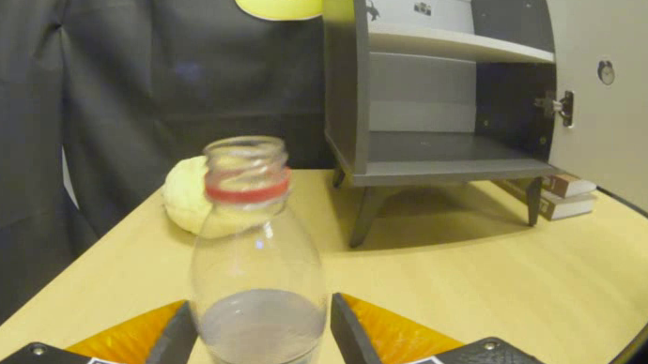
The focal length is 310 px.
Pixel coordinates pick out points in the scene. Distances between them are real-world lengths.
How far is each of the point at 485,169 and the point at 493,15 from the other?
0.443m

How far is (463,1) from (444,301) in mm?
736

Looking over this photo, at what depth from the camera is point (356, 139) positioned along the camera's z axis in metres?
0.367

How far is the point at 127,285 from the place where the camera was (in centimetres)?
31.9

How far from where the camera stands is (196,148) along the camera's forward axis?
2.506ft

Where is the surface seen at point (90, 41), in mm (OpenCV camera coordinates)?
(-653, -454, 575)

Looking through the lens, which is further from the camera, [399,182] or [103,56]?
[103,56]

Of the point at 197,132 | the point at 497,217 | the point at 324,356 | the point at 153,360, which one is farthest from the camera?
the point at 197,132

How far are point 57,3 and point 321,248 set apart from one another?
1.029m

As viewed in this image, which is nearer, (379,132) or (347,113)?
(347,113)

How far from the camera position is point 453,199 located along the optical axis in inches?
24.11

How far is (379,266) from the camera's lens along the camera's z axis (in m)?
0.408

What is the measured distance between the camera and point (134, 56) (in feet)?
2.073

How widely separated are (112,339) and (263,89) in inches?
28.88

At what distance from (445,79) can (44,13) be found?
43.24 inches

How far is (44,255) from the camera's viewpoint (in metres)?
0.546

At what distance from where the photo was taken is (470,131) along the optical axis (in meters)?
0.672

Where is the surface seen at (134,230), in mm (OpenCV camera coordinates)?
(-331, 108, 455)

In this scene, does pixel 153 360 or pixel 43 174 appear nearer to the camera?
pixel 153 360

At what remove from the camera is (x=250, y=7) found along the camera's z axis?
0.640 metres

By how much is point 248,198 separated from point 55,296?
0.392 m

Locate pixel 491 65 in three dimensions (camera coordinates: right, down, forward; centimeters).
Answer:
(40.0, -28.2, 56.3)

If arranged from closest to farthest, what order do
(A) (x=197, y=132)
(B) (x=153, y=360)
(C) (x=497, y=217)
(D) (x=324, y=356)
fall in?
(B) (x=153, y=360) → (D) (x=324, y=356) → (C) (x=497, y=217) → (A) (x=197, y=132)
